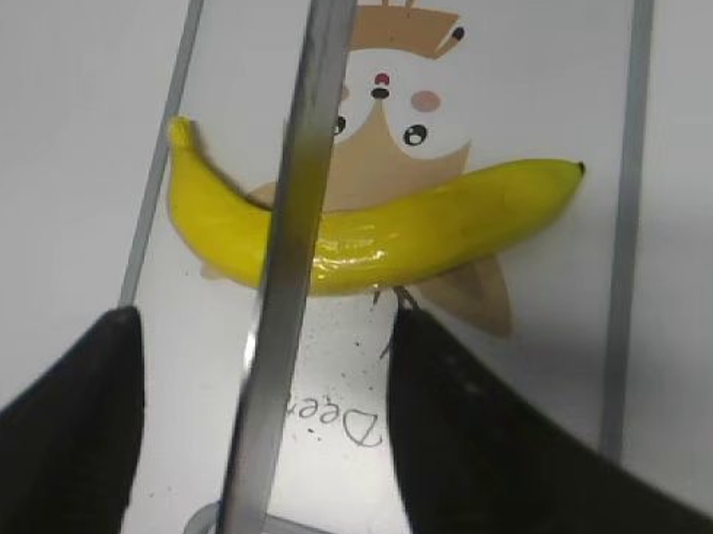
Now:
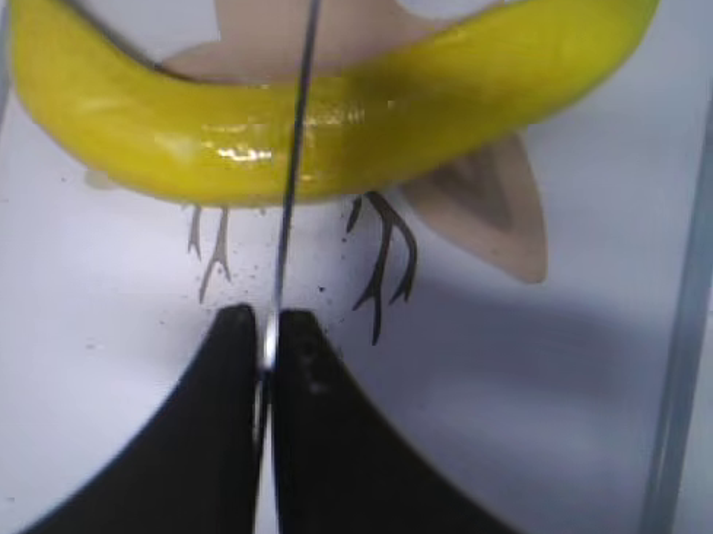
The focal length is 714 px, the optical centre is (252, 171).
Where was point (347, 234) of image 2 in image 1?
[373, 306]
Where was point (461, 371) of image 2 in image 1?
hidden
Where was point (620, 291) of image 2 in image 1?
[564, 342]
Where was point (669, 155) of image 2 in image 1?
[593, 246]
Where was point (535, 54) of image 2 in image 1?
[475, 184]
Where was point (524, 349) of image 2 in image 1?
hidden
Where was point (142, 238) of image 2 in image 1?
[238, 311]
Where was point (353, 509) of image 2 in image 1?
on the gripper
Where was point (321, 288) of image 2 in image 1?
[357, 343]
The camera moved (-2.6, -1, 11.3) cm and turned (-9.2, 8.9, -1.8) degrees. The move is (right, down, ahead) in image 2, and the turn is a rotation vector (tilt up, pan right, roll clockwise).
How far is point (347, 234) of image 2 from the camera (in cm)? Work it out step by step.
Same point in image 1: (373, 306)
Lens distortion: small
With the camera's turn undone = (373, 306) rotated by (9.2, -8.9, 1.8) degrees = (257, 190)
Shift in x = 257 - 347 = -90 px
Pixels from centre = 257 - 252 = 5 px
Depth = (focal length · move right - pixels from centre · move ahead) / shift = (714 · (-2.6) - 5 · 11.3) / (-90) = (-1856.4 - 56.5) / (-90) = -1912.9 / (-90) = 21.3 cm
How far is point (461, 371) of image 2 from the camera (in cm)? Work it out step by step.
Same point in image 1: hidden, so can't triangulate
Depth by eye ≈ 20.5 cm
